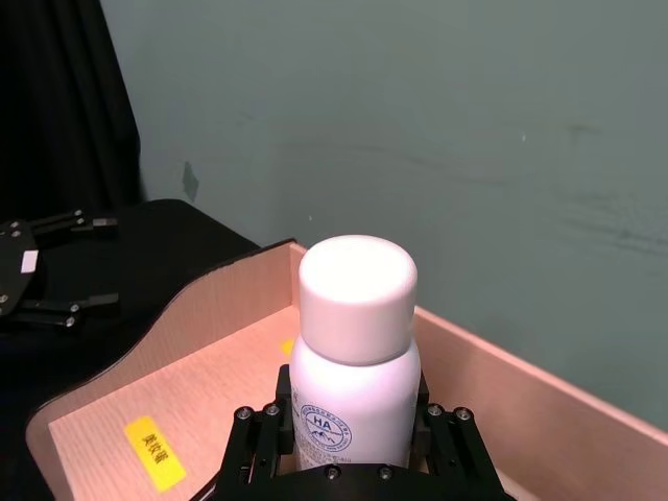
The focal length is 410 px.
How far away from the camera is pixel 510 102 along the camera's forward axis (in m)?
0.281

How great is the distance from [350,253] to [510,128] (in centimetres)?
22.0

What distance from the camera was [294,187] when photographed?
0.502m

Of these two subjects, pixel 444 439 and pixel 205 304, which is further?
pixel 205 304

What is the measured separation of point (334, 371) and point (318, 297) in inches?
0.92

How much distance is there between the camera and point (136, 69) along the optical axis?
75.2 centimetres

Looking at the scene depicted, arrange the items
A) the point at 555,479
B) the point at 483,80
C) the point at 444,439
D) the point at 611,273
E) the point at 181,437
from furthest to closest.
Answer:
the point at 483,80 → the point at 611,273 → the point at 181,437 → the point at 555,479 → the point at 444,439

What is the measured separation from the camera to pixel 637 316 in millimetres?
264

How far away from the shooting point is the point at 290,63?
1.431 feet

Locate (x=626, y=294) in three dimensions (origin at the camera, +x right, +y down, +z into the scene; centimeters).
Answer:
(19.2, 2.9, 26.5)

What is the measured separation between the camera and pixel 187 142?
0.691 meters

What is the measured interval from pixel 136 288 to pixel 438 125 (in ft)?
1.306

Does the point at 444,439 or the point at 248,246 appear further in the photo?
the point at 248,246

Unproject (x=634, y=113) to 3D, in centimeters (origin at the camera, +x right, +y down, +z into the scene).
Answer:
(17.3, -7.9, 23.3)

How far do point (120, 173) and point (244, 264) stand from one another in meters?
0.732

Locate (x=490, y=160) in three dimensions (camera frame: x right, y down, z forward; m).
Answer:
(0.118, -0.068, 0.306)

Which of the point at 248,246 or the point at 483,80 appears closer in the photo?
the point at 483,80

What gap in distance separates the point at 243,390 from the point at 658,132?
280 mm

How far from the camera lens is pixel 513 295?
327mm

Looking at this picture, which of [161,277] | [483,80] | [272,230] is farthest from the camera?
[272,230]

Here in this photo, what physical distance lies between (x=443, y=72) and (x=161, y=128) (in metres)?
0.603

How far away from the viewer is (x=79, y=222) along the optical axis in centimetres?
32.4

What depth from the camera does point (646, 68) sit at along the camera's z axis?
222 millimetres
